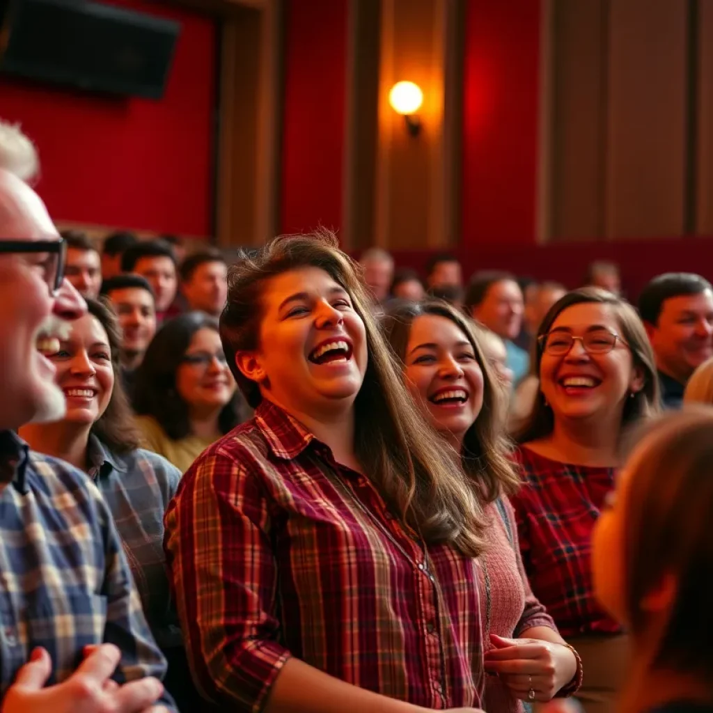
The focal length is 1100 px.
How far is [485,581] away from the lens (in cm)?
194

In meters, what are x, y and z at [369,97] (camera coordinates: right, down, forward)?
(0.10, -1.91, 8.10)

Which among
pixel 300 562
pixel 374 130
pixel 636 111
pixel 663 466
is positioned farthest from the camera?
pixel 374 130

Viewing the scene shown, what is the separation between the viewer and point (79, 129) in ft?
26.0

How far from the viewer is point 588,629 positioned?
227 cm

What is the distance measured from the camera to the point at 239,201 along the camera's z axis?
8.73 metres

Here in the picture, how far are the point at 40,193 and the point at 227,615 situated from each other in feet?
21.8

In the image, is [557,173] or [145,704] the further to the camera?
[557,173]

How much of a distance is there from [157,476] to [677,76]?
5377 millimetres

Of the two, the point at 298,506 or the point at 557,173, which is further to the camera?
the point at 557,173

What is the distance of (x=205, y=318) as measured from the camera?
3.42 metres

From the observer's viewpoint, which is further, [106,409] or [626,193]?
[626,193]

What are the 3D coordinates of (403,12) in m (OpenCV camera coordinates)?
(0.33, -2.44, 7.78)

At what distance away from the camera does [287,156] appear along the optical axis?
8547 millimetres

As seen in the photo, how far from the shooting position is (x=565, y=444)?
2.59 m

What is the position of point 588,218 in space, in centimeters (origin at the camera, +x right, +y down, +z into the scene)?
(149, -89, 705)

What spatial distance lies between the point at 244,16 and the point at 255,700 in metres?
7.74

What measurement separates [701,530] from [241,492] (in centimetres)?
78

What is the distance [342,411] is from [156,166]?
681 centimetres

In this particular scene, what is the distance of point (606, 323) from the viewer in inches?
102

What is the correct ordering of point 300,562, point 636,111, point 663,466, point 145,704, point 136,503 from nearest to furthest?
point 663,466, point 145,704, point 300,562, point 136,503, point 636,111

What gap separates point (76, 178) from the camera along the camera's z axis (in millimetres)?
7938

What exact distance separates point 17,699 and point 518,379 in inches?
153
